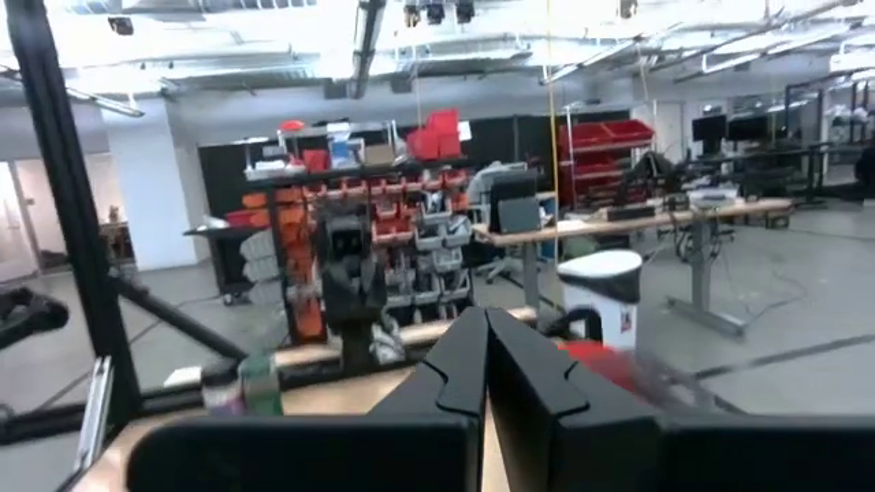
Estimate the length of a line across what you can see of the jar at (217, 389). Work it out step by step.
True span: about 4.8 cm
Endpoints: (201, 391), (240, 387)
Span in pixels = sqrt((240 - 201)^2 + (391 - 387)^2) = 39 px
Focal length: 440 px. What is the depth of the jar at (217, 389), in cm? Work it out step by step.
Distance from the camera = focal length * true span / span in pixels = 440 * 4.8 / 39 = 54.2 cm
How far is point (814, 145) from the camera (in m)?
5.113
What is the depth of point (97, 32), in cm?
393.3
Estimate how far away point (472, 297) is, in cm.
253.0
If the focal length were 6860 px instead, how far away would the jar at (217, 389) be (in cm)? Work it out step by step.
Distance from the camera = focal length * true span / span in pixels = 6860 * 4.8 / 39 = 844.3 cm
